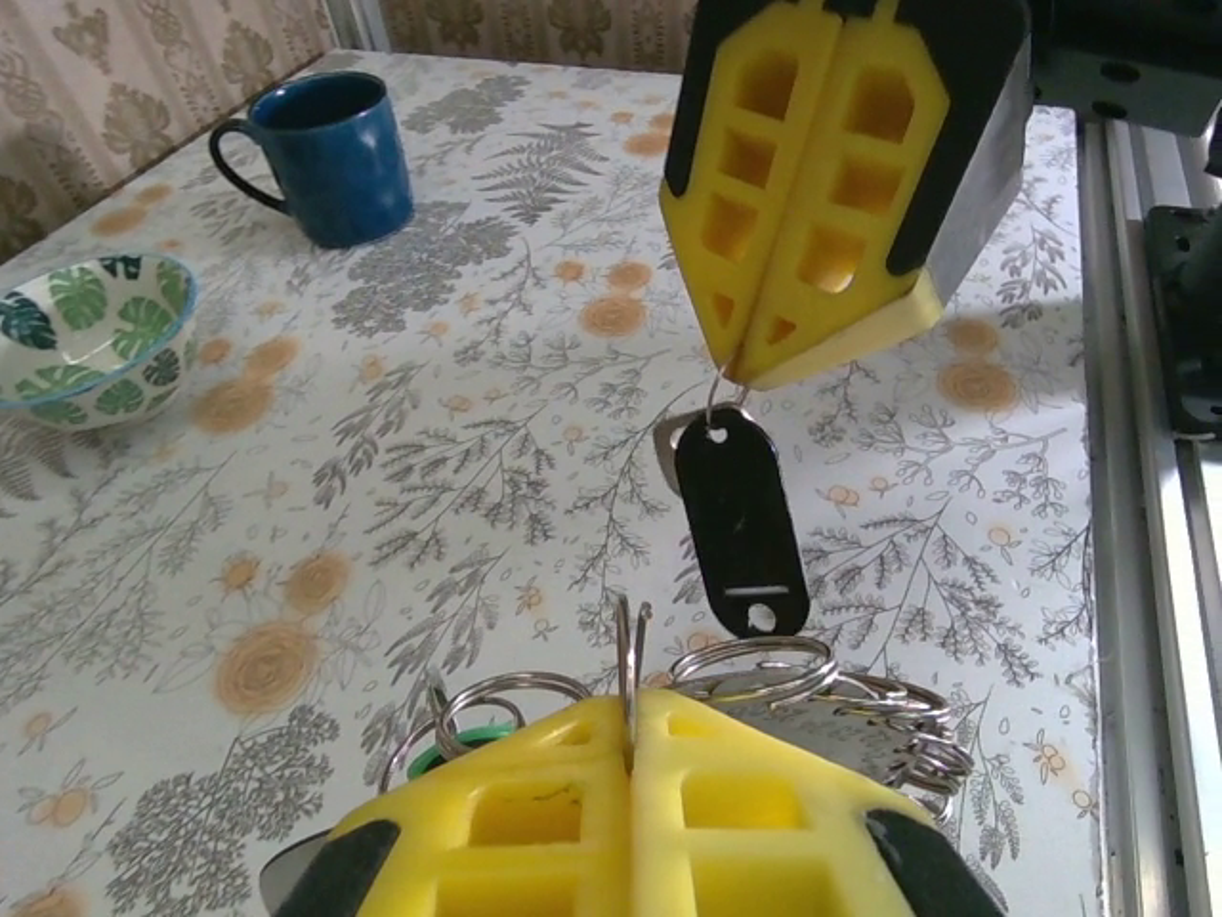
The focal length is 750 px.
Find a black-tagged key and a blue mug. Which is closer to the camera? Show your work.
Black-tagged key: pixel (736, 516), depth ≈ 14.7 cm
Blue mug: pixel (329, 138), depth ≈ 44.8 cm
Comparison: 14.7 < 44.8
Closer: black-tagged key
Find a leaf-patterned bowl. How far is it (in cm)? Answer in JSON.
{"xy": [86, 335], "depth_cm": 42.5}
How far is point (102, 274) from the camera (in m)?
0.42
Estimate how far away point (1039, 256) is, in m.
0.45
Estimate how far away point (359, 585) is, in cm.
32.6
